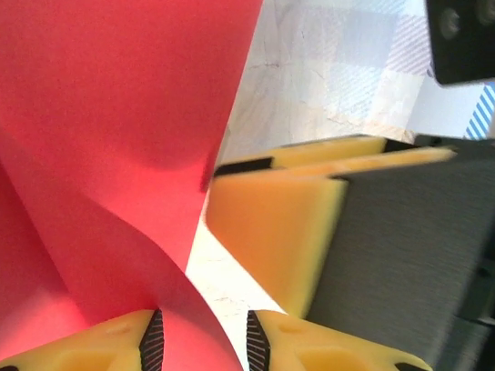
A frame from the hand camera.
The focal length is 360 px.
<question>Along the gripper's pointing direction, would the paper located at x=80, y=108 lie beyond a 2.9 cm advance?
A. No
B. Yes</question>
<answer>A</answer>
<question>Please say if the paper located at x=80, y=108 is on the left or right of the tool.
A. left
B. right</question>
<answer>A</answer>
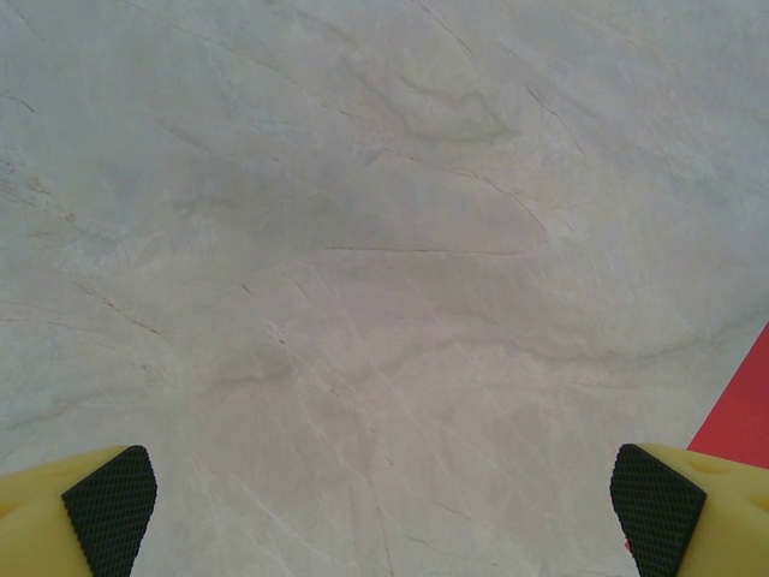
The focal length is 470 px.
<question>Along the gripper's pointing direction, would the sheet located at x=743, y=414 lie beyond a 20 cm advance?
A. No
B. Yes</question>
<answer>A</answer>
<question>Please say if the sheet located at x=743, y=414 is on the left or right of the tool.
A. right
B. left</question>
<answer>A</answer>
